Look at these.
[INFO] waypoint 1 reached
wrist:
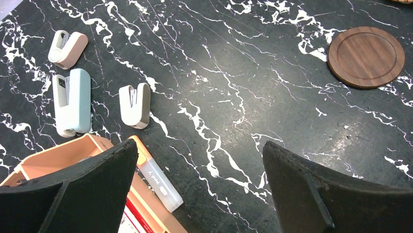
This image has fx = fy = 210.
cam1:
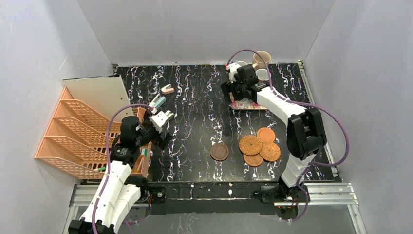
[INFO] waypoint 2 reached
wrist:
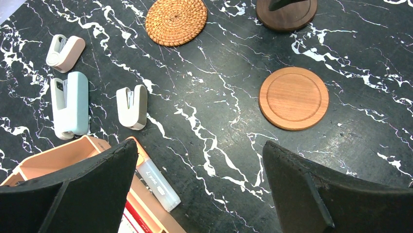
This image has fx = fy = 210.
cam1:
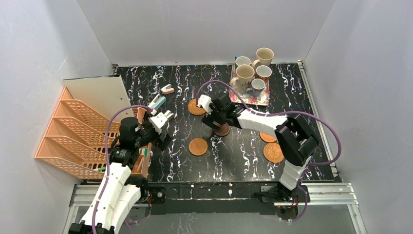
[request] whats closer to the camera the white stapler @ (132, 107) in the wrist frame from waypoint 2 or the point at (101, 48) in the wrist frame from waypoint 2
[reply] The white stapler @ (132, 107) in the wrist frame from waypoint 2 is nearer.
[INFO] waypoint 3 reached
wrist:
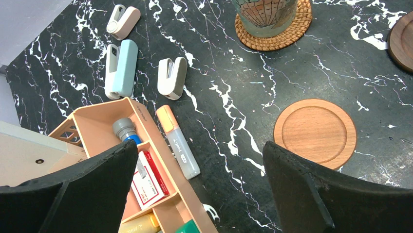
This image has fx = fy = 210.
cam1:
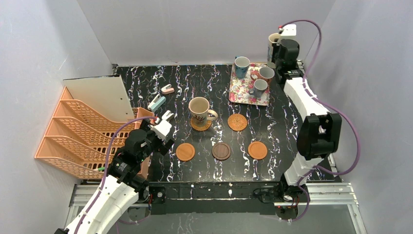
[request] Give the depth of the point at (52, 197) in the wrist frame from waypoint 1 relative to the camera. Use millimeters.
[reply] The camera is 62 mm from the point at (52, 197) in the wrist frame from waypoint 1.
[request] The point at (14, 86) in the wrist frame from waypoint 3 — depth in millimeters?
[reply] It's 500 mm away.
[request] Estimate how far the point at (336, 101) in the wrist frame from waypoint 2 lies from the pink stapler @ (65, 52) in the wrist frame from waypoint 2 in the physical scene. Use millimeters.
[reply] That's roughly 424 mm.
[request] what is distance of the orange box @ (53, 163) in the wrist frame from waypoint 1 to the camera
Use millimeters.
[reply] Maybe 262 mm.
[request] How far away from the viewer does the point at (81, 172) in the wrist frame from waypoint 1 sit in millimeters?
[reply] That's 84 mm.
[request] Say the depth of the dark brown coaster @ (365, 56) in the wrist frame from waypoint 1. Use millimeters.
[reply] Somewhere near 275 mm.
